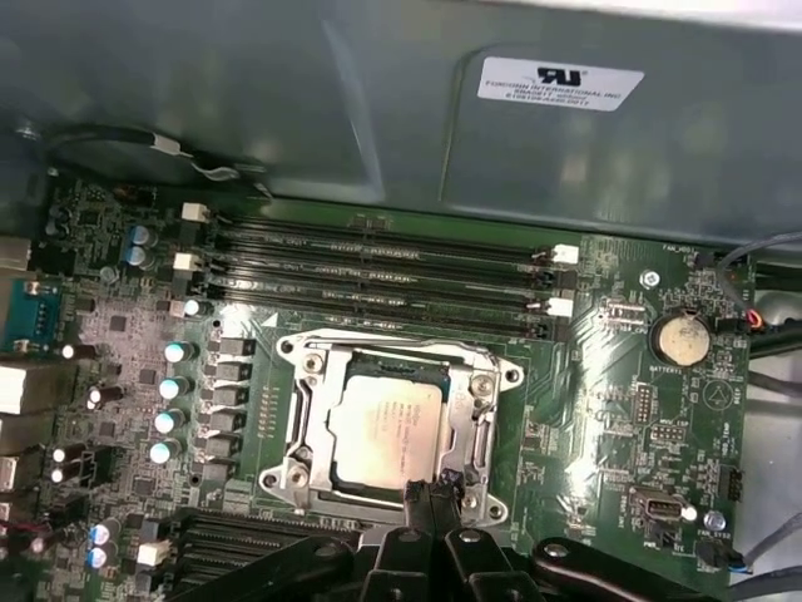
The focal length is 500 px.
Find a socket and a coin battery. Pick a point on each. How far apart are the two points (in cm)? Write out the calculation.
Socket: pixel (391, 420), depth ≈ 20.1 cm
Coin battery: pixel (679, 336), depth ≈ 20.1 cm
Gap in the image plane ≈ 12.2 cm
Depth gap = 20.1 − 20.1 = 0.0 cm
Total distance = √(gap in the image plane² + depth gap²) = √(12.2² + 0.0²) = 12.2 cm
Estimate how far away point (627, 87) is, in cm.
9.8
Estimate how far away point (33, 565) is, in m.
0.21
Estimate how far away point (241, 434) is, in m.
0.21
